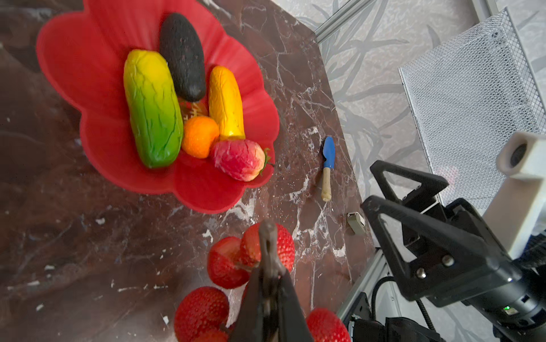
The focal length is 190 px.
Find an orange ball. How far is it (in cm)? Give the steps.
Location: (202, 131)
Endpoints: (197, 157), (204, 116)
Apparent span = sqrt((204 - 197)**2 + (157 - 116)**2) = 42 px
True span ~ 4.7 cm
Distance from the camera = focal length * true span / apparent span = 190 * 4.7 / 42 = 21.3 cm
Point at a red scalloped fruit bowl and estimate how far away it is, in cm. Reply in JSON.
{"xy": [86, 42], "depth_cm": 17.1}
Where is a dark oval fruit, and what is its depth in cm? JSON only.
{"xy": [181, 48], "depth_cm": 22.4}
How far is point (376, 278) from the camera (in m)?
0.56
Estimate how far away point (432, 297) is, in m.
0.16
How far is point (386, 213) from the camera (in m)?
0.16
